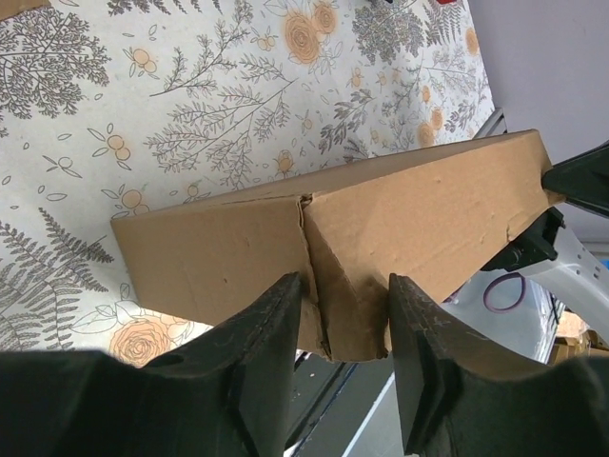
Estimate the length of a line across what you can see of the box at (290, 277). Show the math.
Actual size: about 24.9 cm
Endpoints: (158, 310), (533, 219)
Size in the image = sqrt((533 - 158)^2 + (310 - 219)^2) = 386 px
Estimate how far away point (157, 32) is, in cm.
27.6
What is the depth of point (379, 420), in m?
0.461
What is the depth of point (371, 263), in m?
0.152
